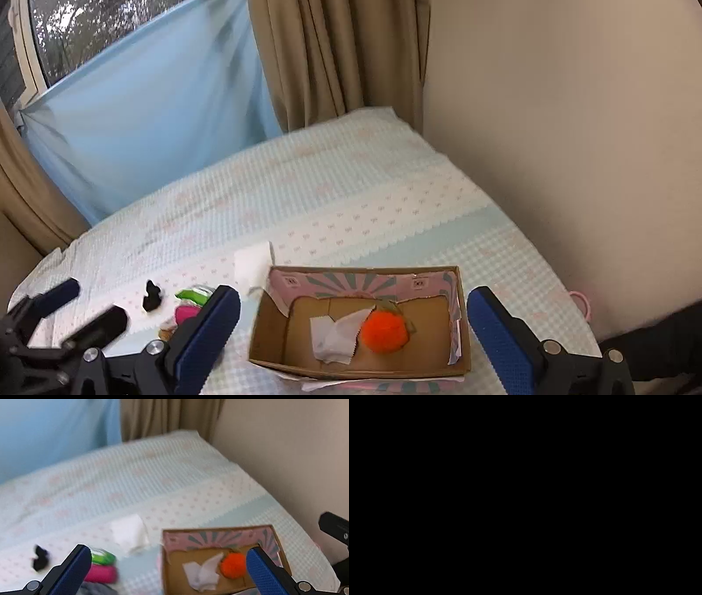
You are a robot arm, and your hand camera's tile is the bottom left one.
Now find how far the white folded cloth seen at [128, 532] is from the pink roll seen at [102, 575].
(A) 0.173 meters (B) 0.370 meters
Answer: A
closest to cam between the pink roll seen at [102, 575] and the white folded cloth seen at [128, 532]?
(A) the white folded cloth (B) the pink roll
Answer: B
Set the gripper width for the white folded cloth seen at [128, 532]: how wide is it?
(A) 0.057 meters (B) 0.113 meters
Answer: B
